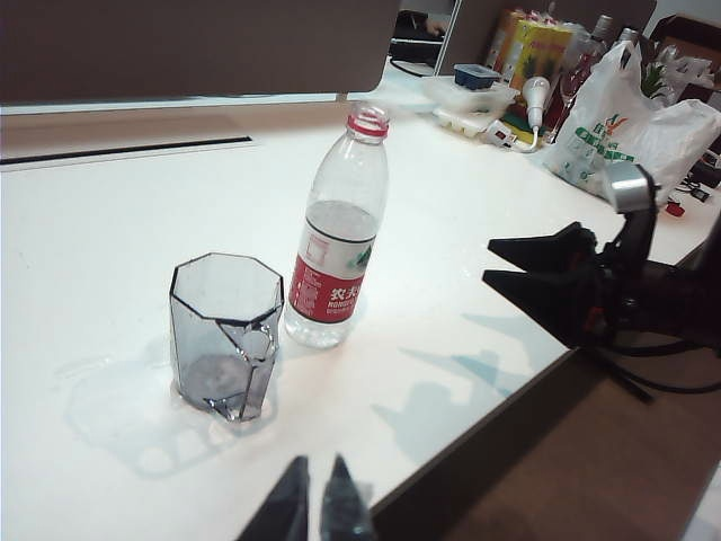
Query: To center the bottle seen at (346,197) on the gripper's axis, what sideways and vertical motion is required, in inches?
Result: The in-plane displacement from the gripper axis to the bottle seen at (346,197) amounts to 0.5 inches left and 2.5 inches down.
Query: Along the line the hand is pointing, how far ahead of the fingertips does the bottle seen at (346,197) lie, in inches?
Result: The along-axis distance from the fingertips to the bottle seen at (346,197) works out to 12.3 inches.
